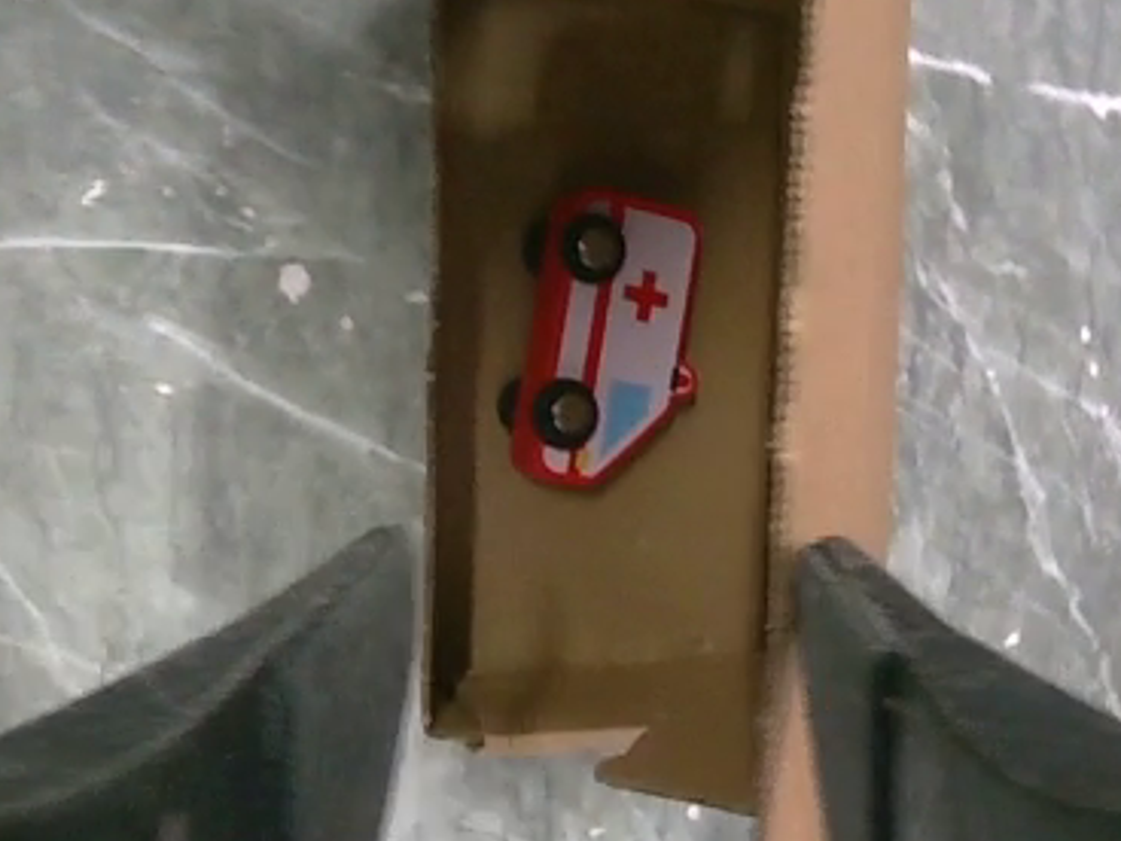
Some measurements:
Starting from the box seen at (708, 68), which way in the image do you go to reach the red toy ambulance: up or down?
down
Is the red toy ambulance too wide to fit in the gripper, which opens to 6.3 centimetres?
No
